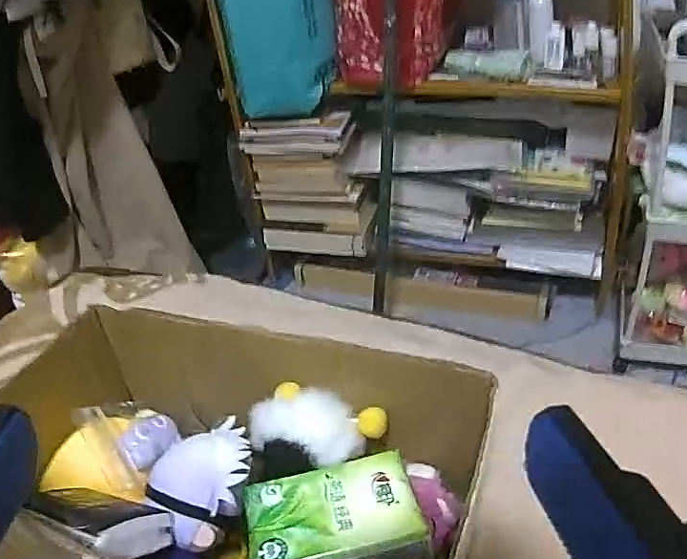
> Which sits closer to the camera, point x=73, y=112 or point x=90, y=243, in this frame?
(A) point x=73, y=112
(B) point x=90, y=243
A
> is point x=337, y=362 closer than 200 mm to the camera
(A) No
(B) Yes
A
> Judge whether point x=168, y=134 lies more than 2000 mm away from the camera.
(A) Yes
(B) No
B
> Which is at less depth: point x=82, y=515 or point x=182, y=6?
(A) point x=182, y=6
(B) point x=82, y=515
B
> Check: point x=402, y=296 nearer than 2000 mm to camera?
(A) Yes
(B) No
A
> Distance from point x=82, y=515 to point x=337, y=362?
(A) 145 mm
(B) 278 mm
A
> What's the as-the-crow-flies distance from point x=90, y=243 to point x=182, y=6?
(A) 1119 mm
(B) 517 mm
B
